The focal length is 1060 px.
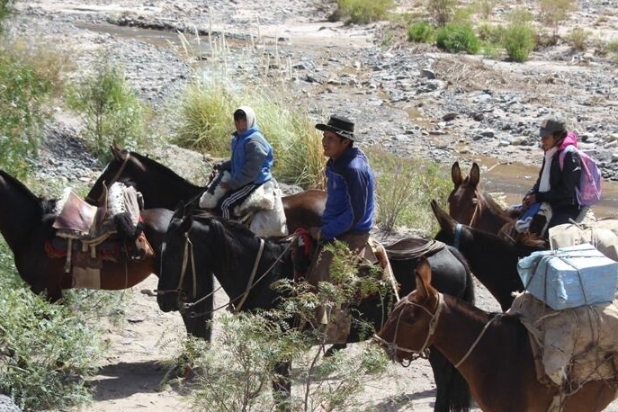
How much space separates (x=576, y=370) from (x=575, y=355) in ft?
0.38

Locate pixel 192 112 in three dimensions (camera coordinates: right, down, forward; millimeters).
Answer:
(-1905, -1516, 17302)

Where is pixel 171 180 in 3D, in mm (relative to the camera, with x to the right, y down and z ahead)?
(-1394, -260, 10743)

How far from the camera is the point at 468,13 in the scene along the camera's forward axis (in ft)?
112

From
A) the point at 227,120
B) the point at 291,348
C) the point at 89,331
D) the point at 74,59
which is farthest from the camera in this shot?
the point at 74,59

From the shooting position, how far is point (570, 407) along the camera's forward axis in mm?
7098

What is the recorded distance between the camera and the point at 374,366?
635 cm

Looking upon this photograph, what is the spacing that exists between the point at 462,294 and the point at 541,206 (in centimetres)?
153

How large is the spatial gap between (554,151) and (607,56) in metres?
20.8

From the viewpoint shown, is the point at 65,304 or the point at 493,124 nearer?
the point at 65,304

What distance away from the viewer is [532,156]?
2053cm

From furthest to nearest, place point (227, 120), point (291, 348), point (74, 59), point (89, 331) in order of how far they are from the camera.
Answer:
point (74, 59), point (227, 120), point (89, 331), point (291, 348)

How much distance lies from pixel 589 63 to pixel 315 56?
7272mm

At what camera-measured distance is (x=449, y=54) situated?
28935 mm

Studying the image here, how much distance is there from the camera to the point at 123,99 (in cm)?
1689

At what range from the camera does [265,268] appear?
8331 mm

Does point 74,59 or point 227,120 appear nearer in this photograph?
point 227,120

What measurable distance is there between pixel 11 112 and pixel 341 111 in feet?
36.8

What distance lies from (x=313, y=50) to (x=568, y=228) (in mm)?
22704

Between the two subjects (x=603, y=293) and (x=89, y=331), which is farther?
(x=89, y=331)

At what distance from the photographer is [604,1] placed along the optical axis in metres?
38.2

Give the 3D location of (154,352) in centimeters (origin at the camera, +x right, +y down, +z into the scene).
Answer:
(-147, 139, 1008)

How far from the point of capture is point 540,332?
6.96m
